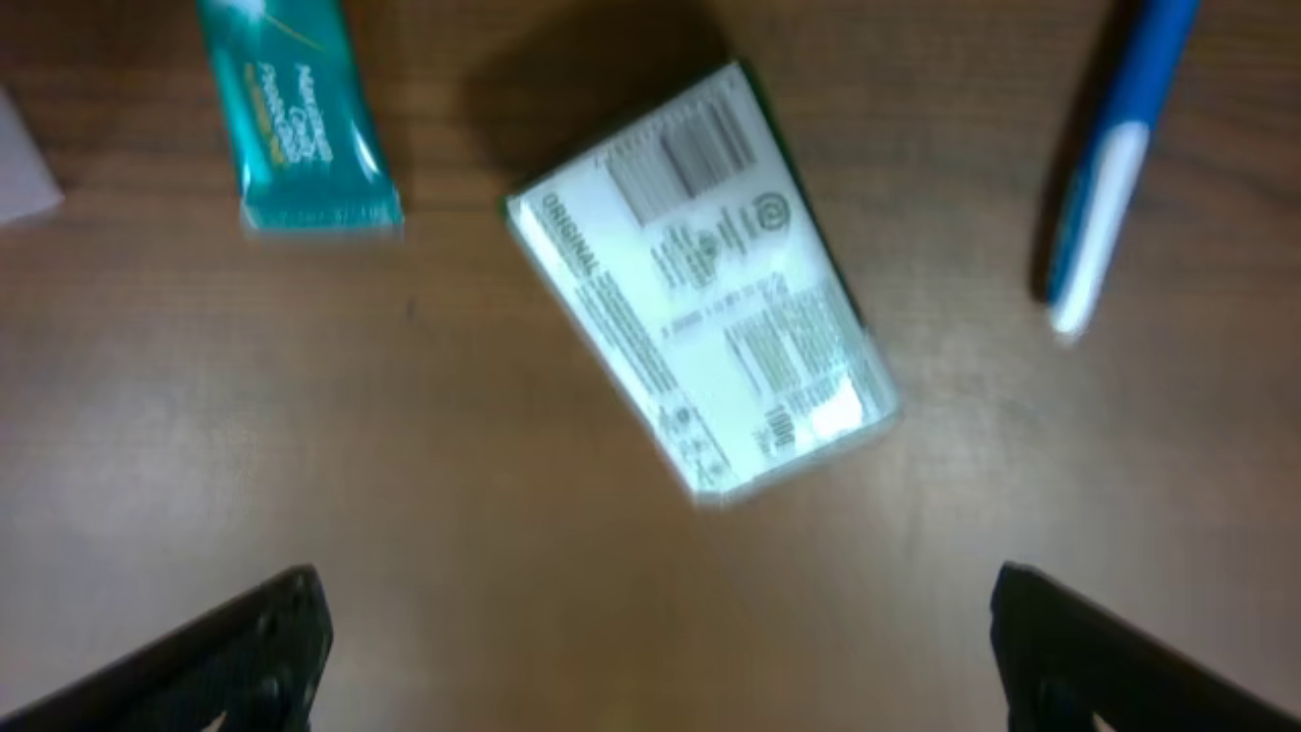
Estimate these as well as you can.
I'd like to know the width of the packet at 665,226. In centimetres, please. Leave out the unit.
5.2
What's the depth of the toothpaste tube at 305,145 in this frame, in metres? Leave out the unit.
0.140
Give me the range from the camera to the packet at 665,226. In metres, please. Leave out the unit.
0.130
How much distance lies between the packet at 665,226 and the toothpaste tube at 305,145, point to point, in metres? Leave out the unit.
0.080
